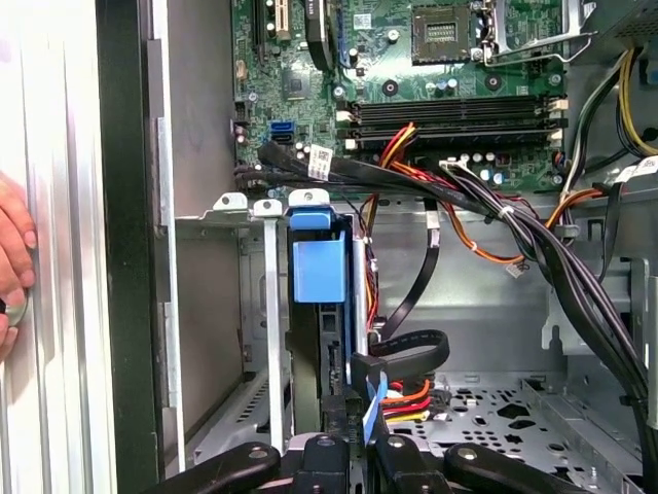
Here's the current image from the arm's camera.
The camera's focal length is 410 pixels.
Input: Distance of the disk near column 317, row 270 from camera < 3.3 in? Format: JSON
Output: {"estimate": false}
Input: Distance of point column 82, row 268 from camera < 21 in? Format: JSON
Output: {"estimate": true}
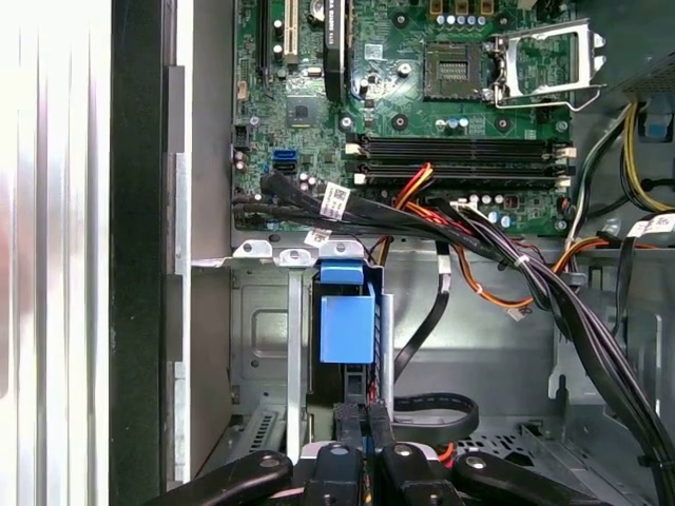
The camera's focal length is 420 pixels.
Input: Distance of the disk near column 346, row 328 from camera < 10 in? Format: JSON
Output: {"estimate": true}
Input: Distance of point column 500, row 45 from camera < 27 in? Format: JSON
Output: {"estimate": true}
